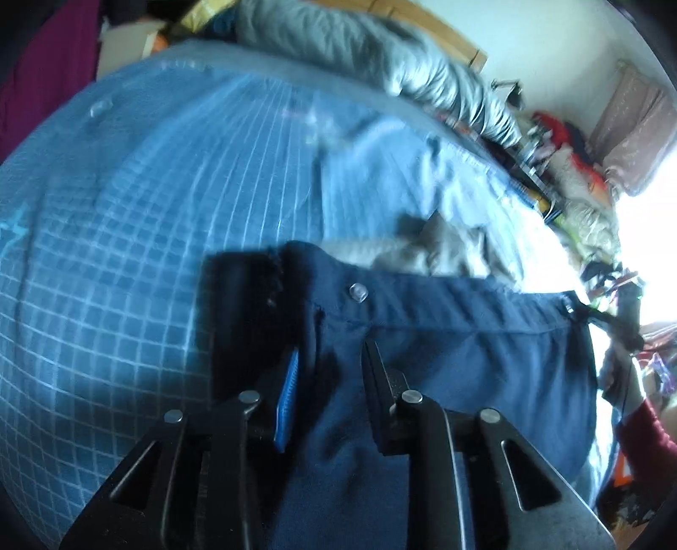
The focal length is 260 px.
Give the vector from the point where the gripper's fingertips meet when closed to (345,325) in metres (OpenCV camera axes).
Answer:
(0.005, -0.009, 0.023)

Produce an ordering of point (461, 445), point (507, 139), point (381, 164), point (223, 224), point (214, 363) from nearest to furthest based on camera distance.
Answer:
point (461, 445)
point (214, 363)
point (223, 224)
point (381, 164)
point (507, 139)

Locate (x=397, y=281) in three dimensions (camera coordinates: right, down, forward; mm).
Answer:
(45, 0, 189)

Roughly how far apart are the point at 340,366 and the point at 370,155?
329 millimetres

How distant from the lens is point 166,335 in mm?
120

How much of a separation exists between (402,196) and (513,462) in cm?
32.4

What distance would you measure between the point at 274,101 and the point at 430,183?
11.47 inches

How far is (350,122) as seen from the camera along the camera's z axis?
0.41 meters

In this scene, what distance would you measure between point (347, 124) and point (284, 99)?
119 mm

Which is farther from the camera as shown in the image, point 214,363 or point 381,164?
point 381,164

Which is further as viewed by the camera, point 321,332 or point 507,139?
point 507,139

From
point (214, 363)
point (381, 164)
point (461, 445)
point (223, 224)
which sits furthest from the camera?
point (381, 164)

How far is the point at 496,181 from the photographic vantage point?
704mm

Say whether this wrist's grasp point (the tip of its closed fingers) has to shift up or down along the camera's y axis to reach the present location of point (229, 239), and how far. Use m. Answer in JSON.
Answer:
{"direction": "up", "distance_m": 0.065}

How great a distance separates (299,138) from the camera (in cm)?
30.5

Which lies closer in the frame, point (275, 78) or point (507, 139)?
point (275, 78)

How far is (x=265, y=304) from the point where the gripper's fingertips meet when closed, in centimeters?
4.8

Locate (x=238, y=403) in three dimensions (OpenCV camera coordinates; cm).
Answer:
(-3.0, 3.7, 7.1)

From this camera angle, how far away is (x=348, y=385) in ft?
0.44

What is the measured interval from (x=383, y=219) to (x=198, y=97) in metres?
0.31

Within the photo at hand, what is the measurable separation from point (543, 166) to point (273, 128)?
194.0 cm

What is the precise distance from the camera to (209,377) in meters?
0.12

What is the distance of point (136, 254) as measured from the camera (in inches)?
5.20

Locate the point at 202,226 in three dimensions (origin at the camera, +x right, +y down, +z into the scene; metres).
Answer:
(-0.096, -0.040, 0.168)

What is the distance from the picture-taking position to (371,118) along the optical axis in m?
0.48

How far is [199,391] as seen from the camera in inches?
4.54

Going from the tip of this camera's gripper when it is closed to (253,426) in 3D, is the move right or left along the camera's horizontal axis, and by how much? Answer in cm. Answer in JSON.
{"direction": "left", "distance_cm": 2.4}
